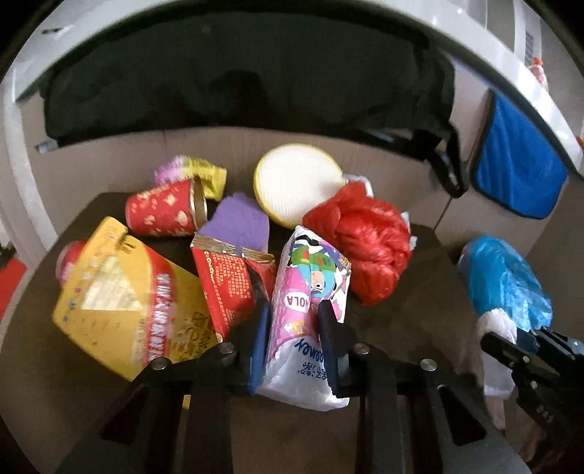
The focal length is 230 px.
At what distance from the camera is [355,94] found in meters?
0.202

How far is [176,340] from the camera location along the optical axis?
0.133 m

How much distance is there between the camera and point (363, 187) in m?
0.170

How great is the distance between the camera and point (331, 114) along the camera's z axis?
0.223 metres

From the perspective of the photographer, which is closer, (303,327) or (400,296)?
(303,327)

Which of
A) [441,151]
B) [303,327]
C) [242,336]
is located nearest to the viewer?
[242,336]

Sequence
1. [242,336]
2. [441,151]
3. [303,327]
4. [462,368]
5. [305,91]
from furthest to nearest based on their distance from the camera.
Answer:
[441,151]
[305,91]
[462,368]
[303,327]
[242,336]

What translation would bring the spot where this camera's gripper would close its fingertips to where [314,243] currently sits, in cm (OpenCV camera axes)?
(1.5, -3.7, 2.5)

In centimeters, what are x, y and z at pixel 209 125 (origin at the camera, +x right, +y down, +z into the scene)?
(-10.6, -15.3, 24.1)

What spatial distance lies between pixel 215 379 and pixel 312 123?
26.1cm

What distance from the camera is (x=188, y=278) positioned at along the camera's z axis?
0.521 ft

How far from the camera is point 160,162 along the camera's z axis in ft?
0.894

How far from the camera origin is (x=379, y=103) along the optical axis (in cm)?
20.6

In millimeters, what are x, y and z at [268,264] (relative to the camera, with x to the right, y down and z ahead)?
(-17, 13, 159)

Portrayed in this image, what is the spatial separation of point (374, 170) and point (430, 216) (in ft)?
0.439

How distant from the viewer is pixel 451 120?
20.8cm

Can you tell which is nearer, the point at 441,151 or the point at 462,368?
the point at 462,368

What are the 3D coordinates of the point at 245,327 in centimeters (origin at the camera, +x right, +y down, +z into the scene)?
(-2.1, 3.6, 9.4)

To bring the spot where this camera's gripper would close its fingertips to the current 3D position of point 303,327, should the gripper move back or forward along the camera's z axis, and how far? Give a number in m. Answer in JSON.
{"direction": "back", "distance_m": 0.020}

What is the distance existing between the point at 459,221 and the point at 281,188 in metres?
0.314

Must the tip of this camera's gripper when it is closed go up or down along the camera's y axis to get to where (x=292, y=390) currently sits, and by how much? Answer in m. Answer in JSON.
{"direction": "down", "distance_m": 0.034}

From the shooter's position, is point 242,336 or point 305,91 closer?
point 242,336

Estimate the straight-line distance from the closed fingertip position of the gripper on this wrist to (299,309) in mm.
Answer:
15

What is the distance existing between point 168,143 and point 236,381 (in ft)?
1.013

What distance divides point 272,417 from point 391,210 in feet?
0.652

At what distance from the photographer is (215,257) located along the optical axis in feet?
0.458

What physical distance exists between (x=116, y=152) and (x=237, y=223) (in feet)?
0.860
